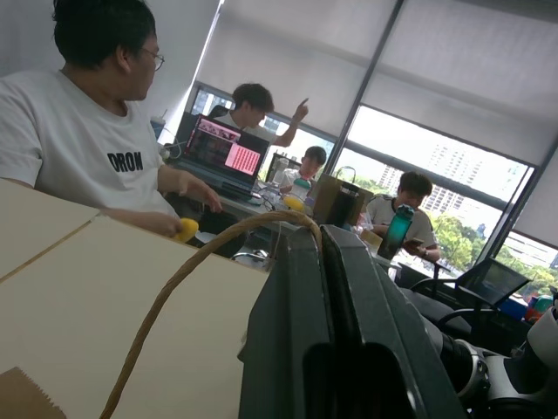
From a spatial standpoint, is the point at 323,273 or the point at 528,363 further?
the point at 528,363

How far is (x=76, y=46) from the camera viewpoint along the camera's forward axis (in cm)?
77.7

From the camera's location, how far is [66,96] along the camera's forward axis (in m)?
0.78

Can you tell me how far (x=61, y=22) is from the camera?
2.500 feet

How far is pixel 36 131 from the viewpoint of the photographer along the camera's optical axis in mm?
712

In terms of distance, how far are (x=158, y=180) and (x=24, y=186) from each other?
41.2 centimetres

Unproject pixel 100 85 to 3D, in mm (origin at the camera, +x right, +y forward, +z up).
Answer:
(-423, 830, 307)

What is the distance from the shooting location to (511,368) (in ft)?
1.08

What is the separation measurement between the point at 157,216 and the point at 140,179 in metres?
0.16

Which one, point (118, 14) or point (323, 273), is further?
point (118, 14)

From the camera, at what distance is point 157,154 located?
106.1cm

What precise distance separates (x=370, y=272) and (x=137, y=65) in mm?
923

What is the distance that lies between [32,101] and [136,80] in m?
0.23

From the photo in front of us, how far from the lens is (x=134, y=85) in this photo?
85.8 cm

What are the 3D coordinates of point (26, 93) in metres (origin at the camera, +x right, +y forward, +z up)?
(-0.511, 0.704, 0.244)

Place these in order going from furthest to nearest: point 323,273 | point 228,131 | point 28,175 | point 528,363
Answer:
1. point 228,131
2. point 28,175
3. point 528,363
4. point 323,273

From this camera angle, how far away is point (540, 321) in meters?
0.32

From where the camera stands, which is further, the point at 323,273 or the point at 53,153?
the point at 53,153

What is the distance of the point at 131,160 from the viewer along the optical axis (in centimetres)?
92.8

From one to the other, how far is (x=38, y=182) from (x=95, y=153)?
13.7 centimetres

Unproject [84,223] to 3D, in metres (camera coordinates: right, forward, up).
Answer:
(-0.335, 0.601, -0.018)

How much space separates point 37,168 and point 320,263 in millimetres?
811

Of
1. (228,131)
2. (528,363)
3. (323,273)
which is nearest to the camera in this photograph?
(323,273)
